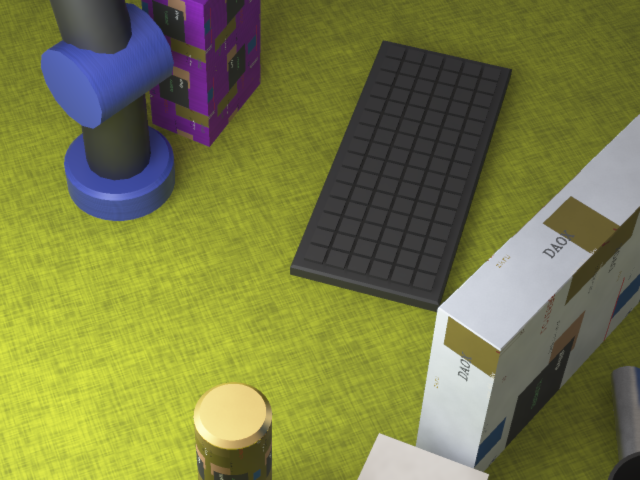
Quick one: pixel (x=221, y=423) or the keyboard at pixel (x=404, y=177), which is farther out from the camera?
The keyboard at pixel (x=404, y=177).

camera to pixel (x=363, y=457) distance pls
41.5 in.

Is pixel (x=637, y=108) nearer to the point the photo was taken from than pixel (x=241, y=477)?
No.

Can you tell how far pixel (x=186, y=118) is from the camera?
49.0 in.

